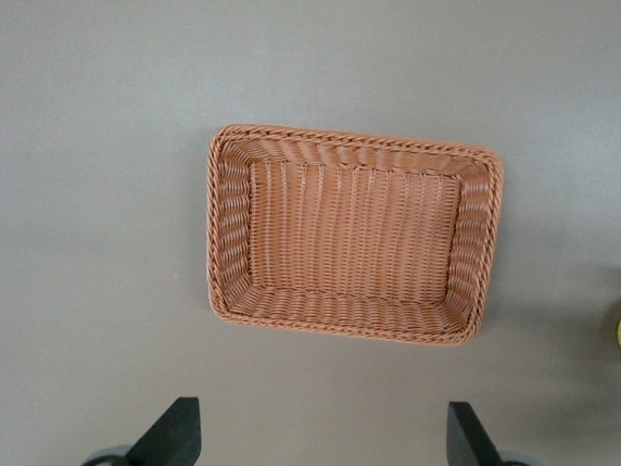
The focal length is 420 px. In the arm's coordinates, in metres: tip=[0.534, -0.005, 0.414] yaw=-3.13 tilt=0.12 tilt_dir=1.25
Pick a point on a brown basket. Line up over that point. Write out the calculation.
Brown basket: at (351, 234)
Going straight down, the gripper lands at: (355, 248)
Offset right in the picture ≈ -0.005 m
Offset up in the picture ≈ 0.021 m
Picture right, in the arm's axes = (cos(yaw), sin(yaw)) = (cos(-3.13), sin(-3.13)) = (-1.000, -0.012)
Picture up, in the arm's axes = (-sin(yaw), cos(yaw)) = (0.012, -1.000)
Move = offset right · picture right + offset up · picture up = -0.005 · (-1.000, -0.012) + 0.021 · (0.012, -1.000) = (0.005, -0.021) m
Target = tip + move = (0.534, -0.005) + (0.005, -0.021) = (0.539, -0.026) m
Distance to move = √(0.005² + (-0.021)²) = 0.022 m
Already lined up (within 0.02 m)? 0.022 ≥ 0.02, so no
